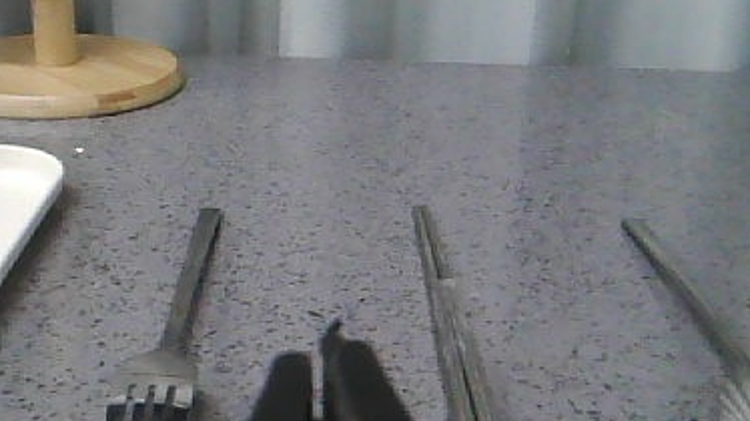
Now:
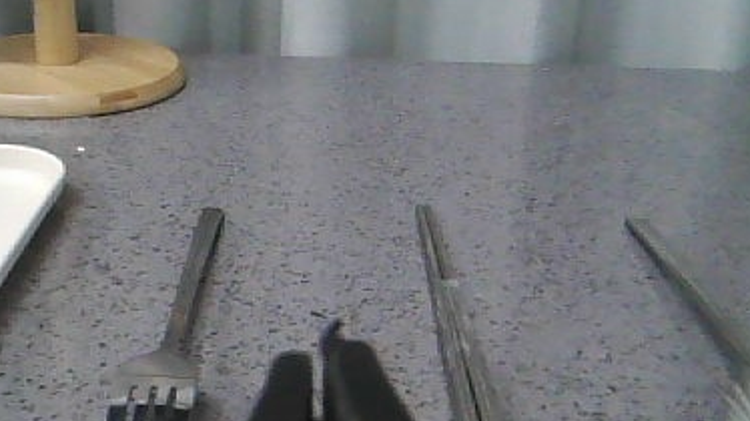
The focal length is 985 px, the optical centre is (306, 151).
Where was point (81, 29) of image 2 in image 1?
[80, 30]
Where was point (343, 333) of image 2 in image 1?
[342, 333]
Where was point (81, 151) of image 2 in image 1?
[79, 152]
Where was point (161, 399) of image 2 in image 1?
[159, 398]
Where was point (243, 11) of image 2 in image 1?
[241, 12]
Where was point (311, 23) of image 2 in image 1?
[309, 24]
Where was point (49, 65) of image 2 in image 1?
[48, 66]
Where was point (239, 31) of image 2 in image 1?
[237, 32]
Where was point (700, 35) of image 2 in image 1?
[697, 36]
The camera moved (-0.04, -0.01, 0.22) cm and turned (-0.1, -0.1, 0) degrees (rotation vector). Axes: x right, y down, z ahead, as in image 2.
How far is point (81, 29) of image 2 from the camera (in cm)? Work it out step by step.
Same point in image 1: (80, 30)
Lens distortion: small
With the camera's turn undone = (80, 30) rotated by (0.1, 0.1, 0) degrees = (82, 28)
Parallax in x = 82 − 81 = 1 px, too small to triangulate
Depth ≈ 67.3 cm
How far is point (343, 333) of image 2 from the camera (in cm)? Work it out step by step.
Same point in image 1: (342, 333)
Lens distortion: small
With the camera's turn undone = (342, 333) rotated by (0.1, 0.1, 0) degrees = (344, 331)
Parallax in y = 331 − 333 = -2 px, too small to triangulate
Depth ≈ 33.4 cm
